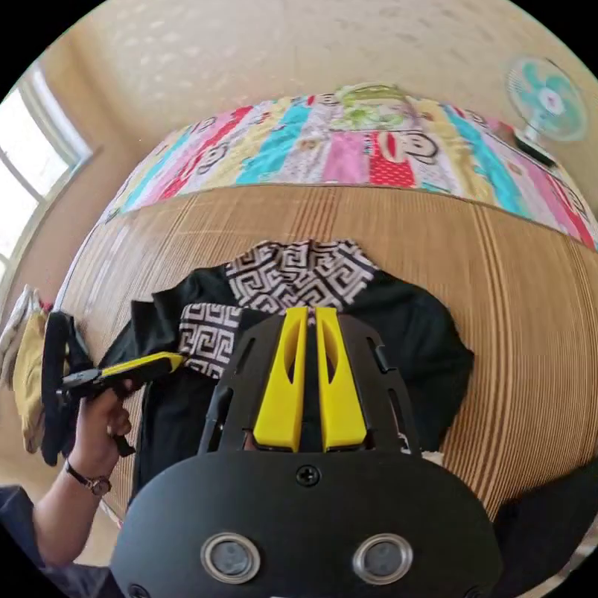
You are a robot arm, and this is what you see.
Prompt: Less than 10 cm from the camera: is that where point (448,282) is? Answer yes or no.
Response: No.

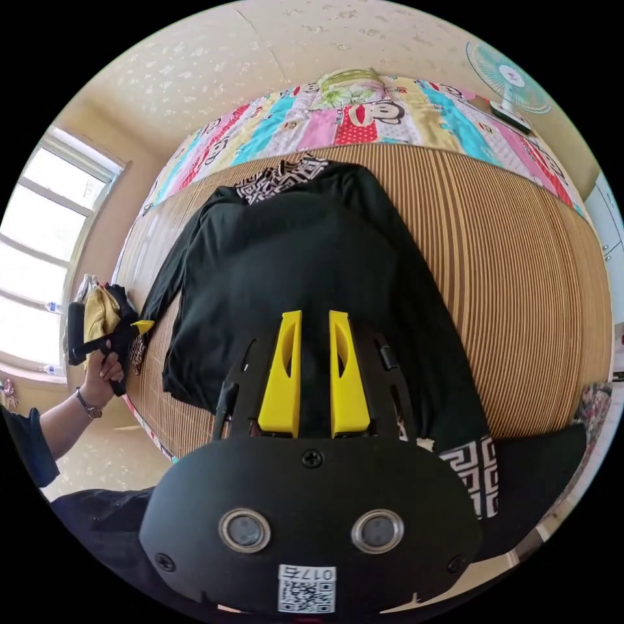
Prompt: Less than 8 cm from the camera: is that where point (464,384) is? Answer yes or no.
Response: No.

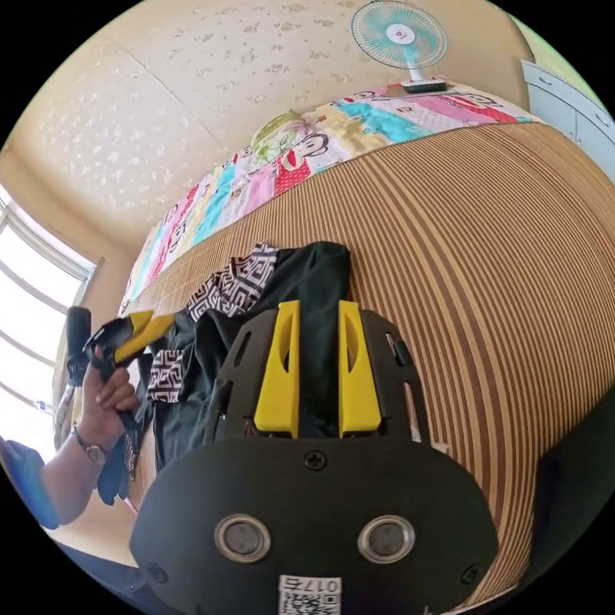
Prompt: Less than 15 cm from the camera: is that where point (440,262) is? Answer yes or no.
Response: No.

